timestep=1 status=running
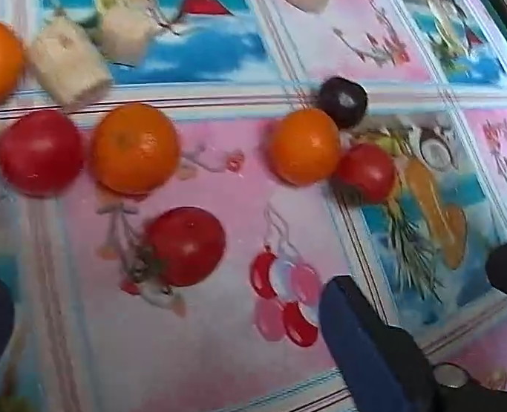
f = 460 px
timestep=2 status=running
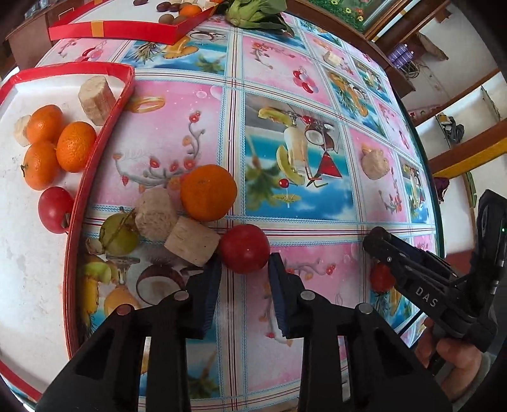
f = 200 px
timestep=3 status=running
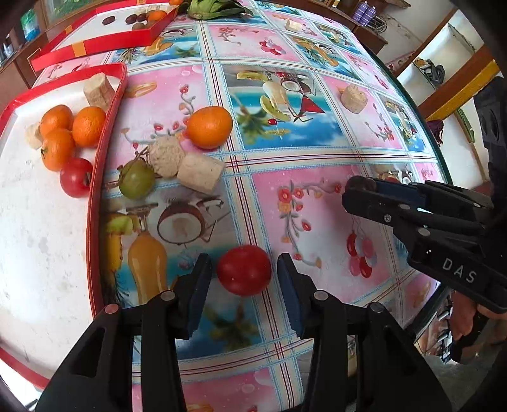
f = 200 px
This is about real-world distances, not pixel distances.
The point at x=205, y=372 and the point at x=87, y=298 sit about 3.9 inches from each other.
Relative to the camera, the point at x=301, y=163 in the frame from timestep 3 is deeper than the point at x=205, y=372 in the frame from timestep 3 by 2.5 inches.
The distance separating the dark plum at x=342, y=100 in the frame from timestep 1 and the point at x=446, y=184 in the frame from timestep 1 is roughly 4.0 inches.
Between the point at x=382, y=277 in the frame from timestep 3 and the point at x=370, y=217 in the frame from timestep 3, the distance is 3.9 inches.
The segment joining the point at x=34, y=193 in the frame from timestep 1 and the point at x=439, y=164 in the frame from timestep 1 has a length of 9.5 inches.
